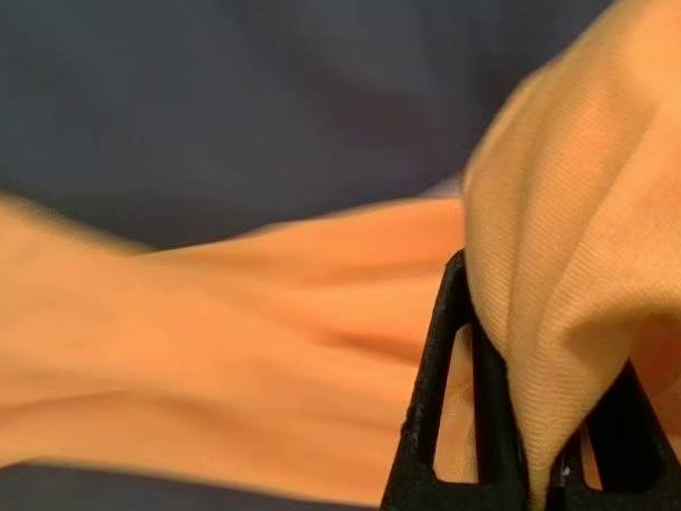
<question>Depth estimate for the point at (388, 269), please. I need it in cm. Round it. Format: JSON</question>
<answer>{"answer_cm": 22}</answer>
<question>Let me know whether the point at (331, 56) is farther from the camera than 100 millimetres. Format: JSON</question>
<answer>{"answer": true}</answer>
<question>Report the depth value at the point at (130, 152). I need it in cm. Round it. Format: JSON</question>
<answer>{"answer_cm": 29}</answer>
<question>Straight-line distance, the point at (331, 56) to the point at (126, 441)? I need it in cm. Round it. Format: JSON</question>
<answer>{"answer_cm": 16}</answer>
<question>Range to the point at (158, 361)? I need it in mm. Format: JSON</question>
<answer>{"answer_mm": 257}</answer>
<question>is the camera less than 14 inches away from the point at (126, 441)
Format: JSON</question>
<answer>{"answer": true}</answer>
